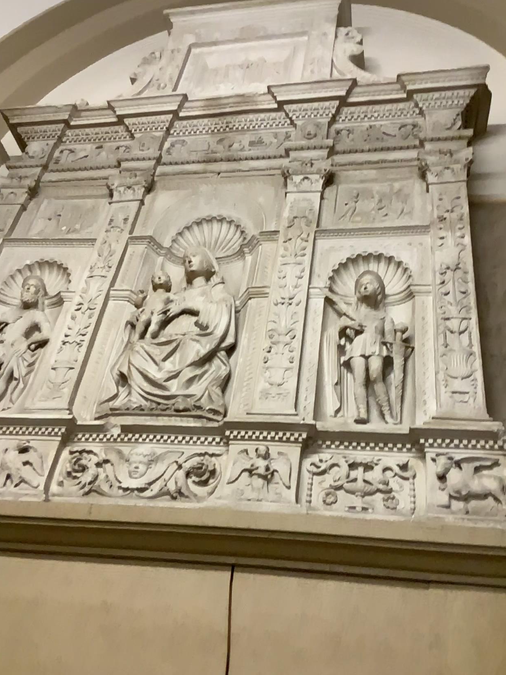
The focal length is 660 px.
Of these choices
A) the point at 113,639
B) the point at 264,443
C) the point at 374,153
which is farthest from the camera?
the point at 374,153

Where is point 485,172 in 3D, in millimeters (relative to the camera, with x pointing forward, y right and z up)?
(2899, 1027, 728)

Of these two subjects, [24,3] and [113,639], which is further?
[24,3]

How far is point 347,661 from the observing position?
1539 millimetres

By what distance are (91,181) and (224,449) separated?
165cm

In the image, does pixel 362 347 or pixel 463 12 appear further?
pixel 463 12

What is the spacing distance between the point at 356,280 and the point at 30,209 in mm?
1562

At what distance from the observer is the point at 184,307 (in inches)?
96.0

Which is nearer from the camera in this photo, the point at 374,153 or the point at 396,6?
the point at 374,153

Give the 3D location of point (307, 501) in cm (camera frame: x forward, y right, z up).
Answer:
(182, 15, -46)

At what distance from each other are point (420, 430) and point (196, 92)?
2114mm

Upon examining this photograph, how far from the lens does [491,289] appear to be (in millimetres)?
2464

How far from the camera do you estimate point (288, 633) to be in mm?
1600

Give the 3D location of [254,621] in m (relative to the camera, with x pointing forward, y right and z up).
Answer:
(1.63, 0.00, -0.71)

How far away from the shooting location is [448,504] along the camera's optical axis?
5.68 ft

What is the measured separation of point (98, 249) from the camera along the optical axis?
9.02 feet

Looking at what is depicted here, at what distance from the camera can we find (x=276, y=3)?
11.9 ft

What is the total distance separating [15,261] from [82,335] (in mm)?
605

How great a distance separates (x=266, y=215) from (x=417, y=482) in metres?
1.35

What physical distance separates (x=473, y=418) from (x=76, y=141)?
2.33 meters

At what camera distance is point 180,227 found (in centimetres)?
279

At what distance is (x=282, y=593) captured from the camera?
65.4 inches

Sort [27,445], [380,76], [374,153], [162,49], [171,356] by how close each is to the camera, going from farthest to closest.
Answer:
[162,49]
[380,76]
[374,153]
[171,356]
[27,445]
